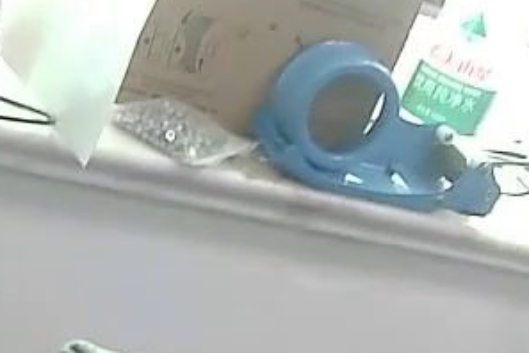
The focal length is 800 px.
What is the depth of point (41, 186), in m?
0.487
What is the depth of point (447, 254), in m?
0.542
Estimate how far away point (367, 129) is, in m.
0.518
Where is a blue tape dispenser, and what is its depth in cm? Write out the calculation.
Position in the image: (406, 164)
Edges: (281, 69), (430, 210)
Size in the image = √((430 - 281)² + (210 - 69)²) = 205 px
Actual size ≈ 13.0 cm
Distance = focal length · actual size / size in the image = 800 · 13.0 / 205 = 50.7 cm
